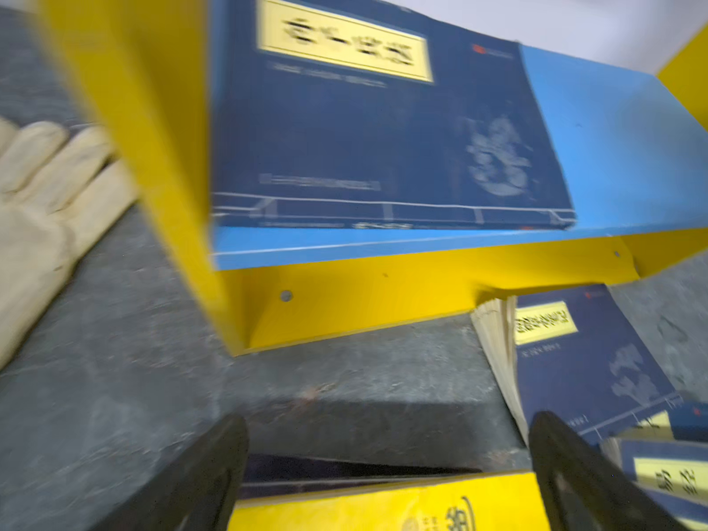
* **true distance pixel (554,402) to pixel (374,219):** 0.243 metres.
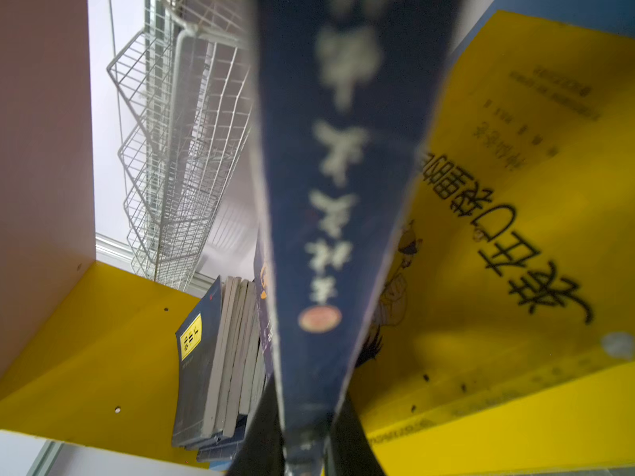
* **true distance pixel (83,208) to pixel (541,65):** 0.405 metres.
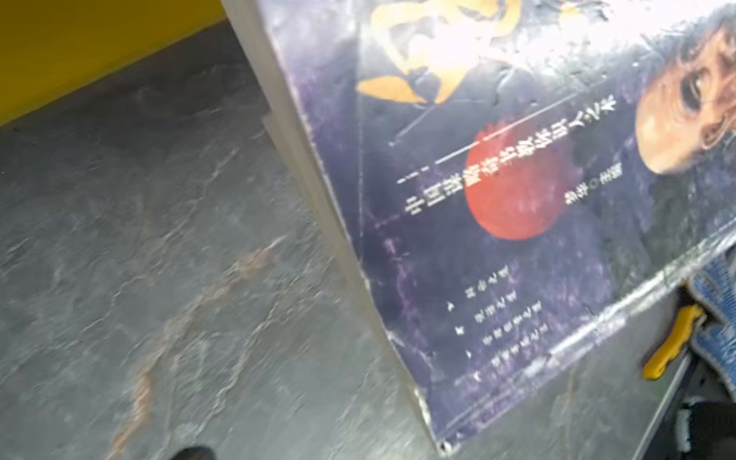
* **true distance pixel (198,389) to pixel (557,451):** 0.268 metres.
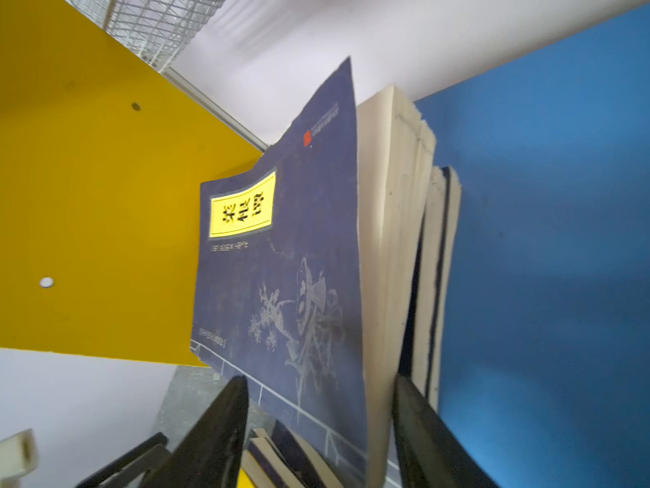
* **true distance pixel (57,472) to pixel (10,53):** 0.675 metres.
